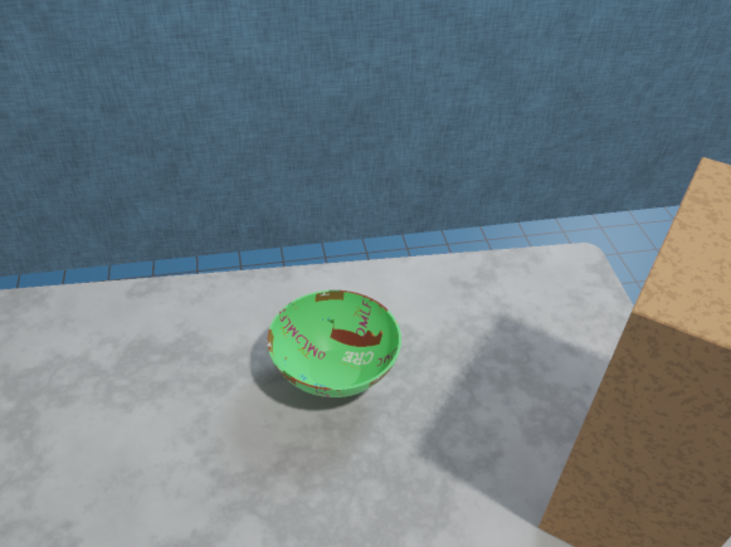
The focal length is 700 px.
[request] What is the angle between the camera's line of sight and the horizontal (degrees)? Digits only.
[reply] 43
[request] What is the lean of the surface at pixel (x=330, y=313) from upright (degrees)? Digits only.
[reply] 35
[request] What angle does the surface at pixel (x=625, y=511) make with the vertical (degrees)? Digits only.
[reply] 0
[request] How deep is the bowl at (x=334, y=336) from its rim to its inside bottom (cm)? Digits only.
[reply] 4.0
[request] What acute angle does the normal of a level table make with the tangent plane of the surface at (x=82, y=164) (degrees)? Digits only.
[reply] 0
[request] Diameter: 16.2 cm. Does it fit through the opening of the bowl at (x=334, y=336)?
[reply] nope
